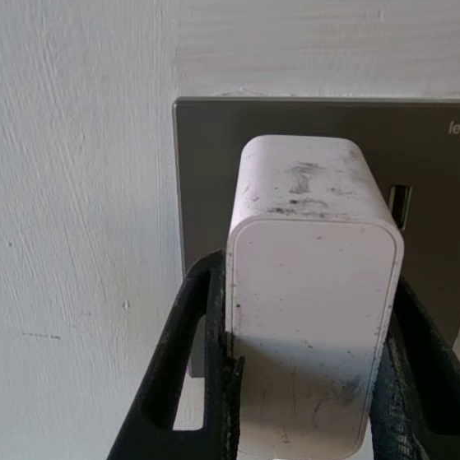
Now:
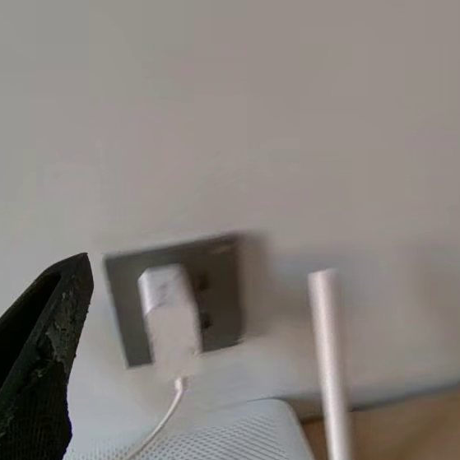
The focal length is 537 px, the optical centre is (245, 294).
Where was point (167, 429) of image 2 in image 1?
out of view
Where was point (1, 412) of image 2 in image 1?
on the gripper
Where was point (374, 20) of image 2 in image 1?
out of view
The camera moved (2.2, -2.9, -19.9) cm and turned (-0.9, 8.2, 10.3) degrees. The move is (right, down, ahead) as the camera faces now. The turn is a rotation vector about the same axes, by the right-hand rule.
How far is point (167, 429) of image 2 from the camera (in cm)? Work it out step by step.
Same point in image 1: out of view, so can't triangulate
Depth by eye ≈ 43.9 cm
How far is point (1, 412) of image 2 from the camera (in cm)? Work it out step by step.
Same point in image 1: it moves with the camera, so can't triangulate
Depth by eye ≈ 7.2 cm
